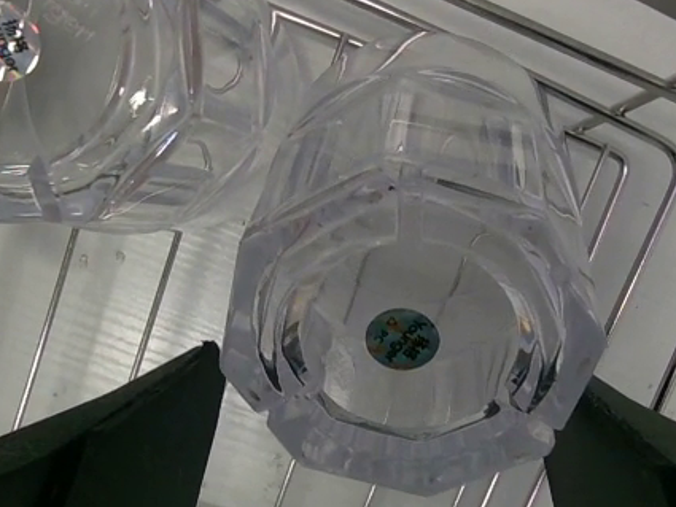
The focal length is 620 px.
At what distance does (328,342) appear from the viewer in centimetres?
11.1

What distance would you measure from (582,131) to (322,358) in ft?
0.51

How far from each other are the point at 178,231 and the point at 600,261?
0.15 m

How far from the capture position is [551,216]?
0.10m

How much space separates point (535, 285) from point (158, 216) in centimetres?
9.2

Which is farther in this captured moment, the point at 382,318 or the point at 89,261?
the point at 89,261

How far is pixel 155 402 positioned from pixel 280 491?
0.15 meters

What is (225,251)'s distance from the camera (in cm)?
23.1

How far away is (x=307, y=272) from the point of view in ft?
0.34

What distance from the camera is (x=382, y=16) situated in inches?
8.33

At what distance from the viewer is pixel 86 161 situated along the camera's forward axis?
4.57 inches

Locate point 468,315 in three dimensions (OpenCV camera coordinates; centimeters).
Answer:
(2.3, 1.1, 10.6)

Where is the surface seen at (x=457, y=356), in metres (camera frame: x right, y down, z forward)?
(0.021, 0.018, 0.109)

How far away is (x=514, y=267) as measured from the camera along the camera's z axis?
9.7cm

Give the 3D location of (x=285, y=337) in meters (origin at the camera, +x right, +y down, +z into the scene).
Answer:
(-0.009, 0.015, 0.108)

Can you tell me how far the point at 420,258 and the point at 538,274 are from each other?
0.75 inches

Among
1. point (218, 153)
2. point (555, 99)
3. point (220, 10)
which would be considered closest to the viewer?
point (220, 10)

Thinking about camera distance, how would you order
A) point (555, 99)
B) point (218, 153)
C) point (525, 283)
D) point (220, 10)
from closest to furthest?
point (525, 283)
point (220, 10)
point (218, 153)
point (555, 99)

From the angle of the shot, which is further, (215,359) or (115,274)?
(115,274)

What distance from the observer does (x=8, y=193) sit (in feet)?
0.38

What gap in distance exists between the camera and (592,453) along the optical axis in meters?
0.10

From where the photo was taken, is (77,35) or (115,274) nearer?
(77,35)

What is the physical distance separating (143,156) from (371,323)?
0.167 feet
